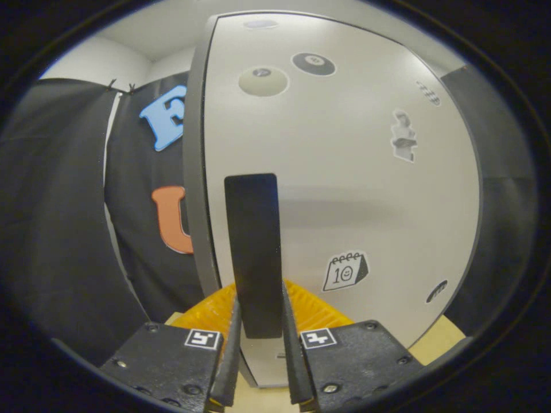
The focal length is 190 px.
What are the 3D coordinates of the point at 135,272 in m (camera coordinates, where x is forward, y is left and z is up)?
(0.700, 0.728, -0.401)

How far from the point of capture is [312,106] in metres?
0.134

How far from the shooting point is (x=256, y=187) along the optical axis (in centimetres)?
9.9

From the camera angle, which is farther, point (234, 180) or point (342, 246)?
point (342, 246)

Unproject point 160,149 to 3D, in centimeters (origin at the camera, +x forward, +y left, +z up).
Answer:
(70.0, 52.7, 30.7)

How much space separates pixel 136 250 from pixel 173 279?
0.828 ft

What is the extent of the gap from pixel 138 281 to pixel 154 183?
24.26 inches

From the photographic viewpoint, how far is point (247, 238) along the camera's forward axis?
10.0 centimetres

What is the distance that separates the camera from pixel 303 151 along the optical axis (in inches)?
5.21

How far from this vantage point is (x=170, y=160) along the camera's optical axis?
0.706 meters

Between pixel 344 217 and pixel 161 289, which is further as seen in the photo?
pixel 161 289

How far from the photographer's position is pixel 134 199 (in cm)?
69.6

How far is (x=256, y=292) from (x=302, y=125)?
0.144 metres

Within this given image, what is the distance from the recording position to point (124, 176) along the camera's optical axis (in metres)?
0.677

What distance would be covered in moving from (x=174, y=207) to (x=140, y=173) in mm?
282

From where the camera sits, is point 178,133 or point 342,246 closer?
point 342,246

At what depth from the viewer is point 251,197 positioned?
99mm
